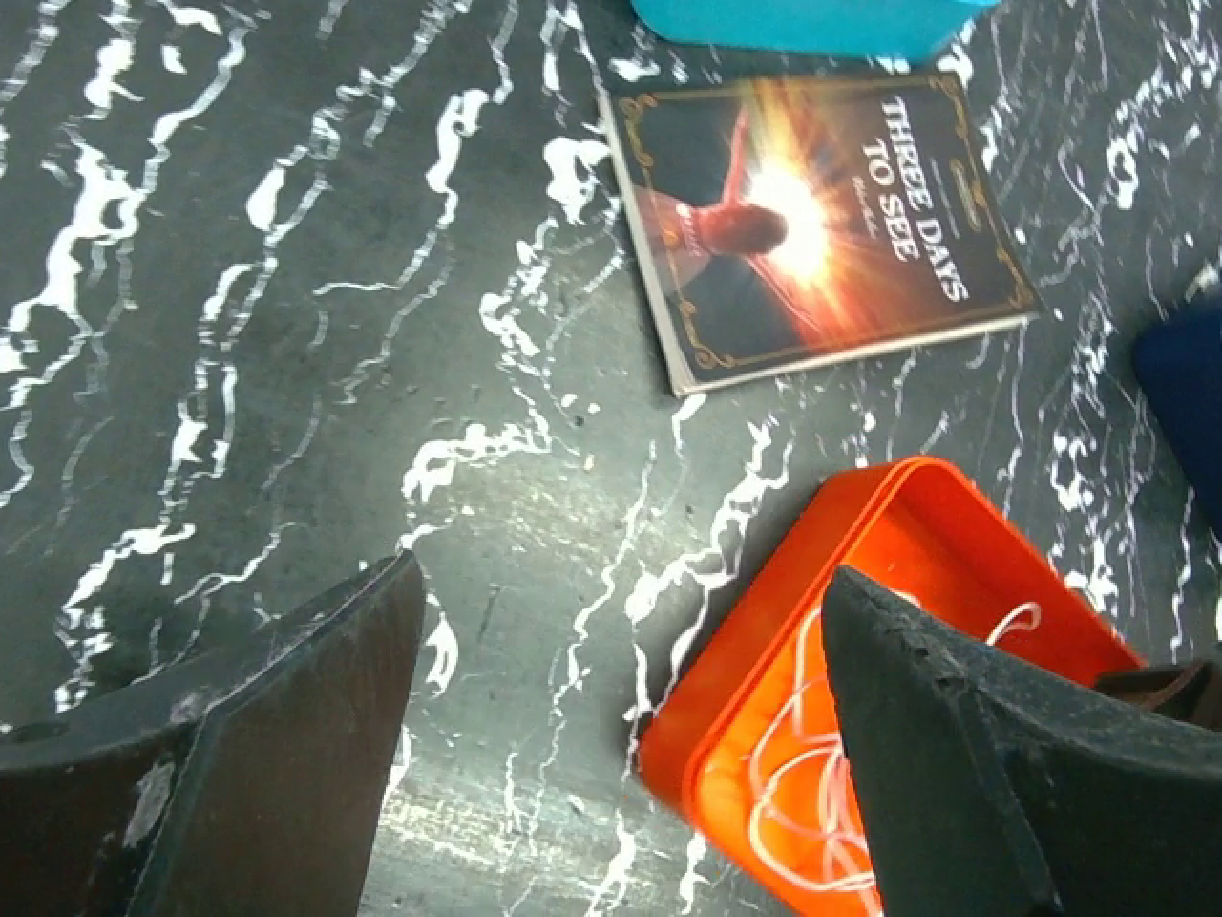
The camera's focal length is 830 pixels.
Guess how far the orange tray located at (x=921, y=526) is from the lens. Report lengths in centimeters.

40.7

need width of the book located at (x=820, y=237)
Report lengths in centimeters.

14.6

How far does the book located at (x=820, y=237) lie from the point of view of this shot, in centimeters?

40.2

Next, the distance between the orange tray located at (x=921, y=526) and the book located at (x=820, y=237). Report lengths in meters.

0.150

